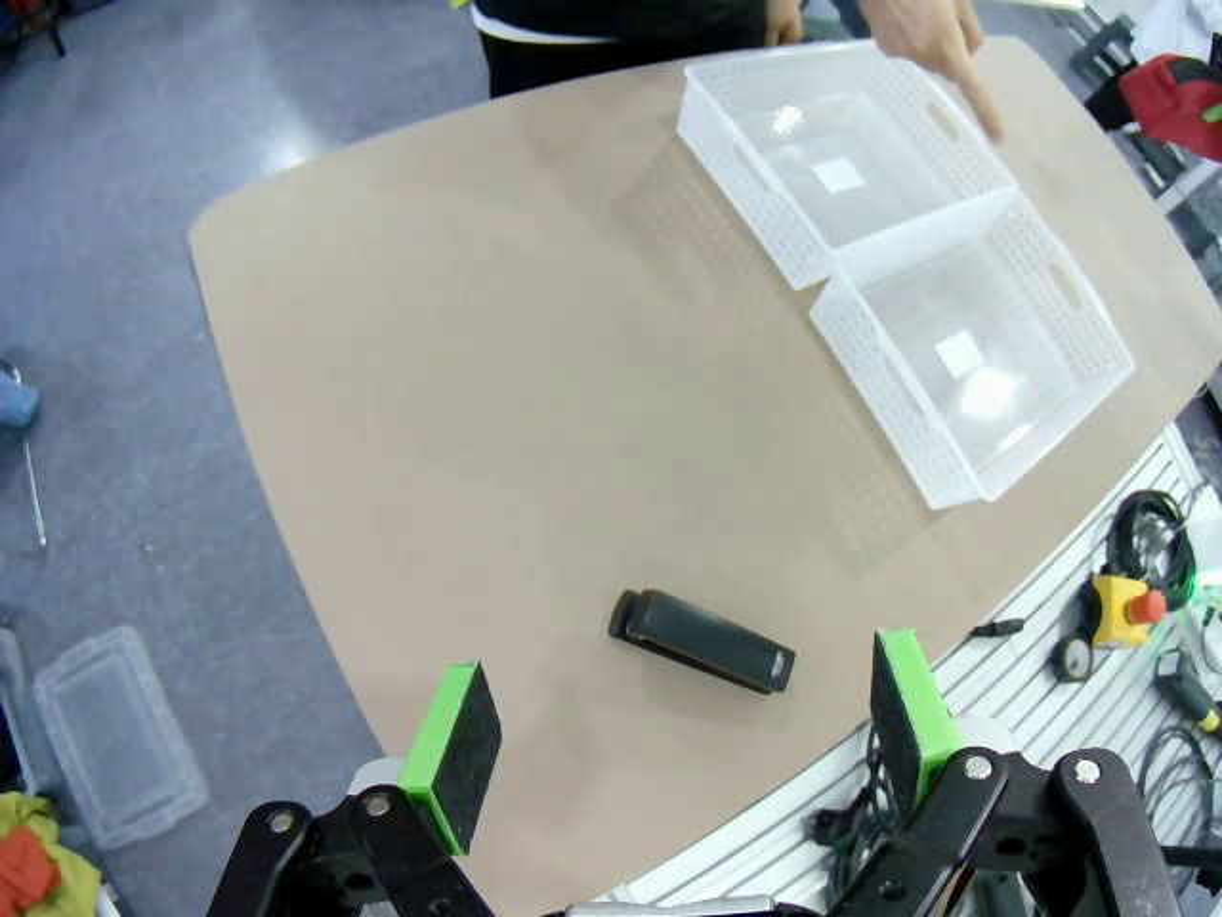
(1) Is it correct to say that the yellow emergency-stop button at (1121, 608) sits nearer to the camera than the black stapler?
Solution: no
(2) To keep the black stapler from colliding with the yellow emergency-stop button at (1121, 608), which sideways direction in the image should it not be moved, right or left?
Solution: right
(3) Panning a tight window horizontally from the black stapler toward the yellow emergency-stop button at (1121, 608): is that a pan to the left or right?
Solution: right
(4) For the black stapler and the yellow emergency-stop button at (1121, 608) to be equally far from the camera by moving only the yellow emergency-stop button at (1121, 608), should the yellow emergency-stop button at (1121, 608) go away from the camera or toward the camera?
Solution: toward the camera
